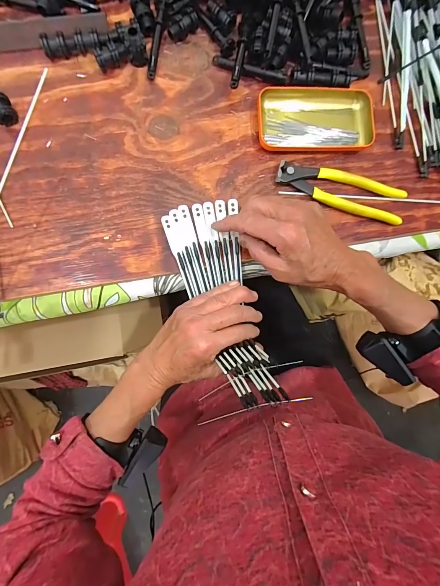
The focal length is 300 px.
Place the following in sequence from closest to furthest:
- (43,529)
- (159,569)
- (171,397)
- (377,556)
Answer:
(377,556) → (159,569) → (43,529) → (171,397)

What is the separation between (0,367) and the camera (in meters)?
0.44

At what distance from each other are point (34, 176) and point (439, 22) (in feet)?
1.78

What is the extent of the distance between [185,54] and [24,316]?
1.269ft

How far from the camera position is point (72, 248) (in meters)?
0.35

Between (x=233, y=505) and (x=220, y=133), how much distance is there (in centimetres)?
39.1

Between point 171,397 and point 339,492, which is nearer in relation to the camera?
point 339,492

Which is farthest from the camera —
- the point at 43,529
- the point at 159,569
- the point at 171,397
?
the point at 171,397

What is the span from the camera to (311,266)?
30.7cm

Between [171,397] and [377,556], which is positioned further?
[171,397]

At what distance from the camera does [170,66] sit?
386mm

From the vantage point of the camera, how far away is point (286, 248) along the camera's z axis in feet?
0.98

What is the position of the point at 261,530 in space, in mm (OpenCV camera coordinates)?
(27, 157, 199)

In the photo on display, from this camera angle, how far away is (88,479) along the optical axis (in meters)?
0.32

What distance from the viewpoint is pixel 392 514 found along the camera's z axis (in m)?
0.20

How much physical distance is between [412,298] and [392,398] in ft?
2.54

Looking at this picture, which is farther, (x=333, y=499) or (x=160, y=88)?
(x=160, y=88)

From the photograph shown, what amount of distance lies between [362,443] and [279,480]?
3.71 inches

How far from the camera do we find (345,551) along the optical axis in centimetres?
17.3

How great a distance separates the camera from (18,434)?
905 millimetres

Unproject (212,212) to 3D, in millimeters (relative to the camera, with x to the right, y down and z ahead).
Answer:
(-9, -95, 355)

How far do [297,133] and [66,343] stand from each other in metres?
0.45

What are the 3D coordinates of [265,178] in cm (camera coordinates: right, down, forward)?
(5.7, -14.4, 38.0)
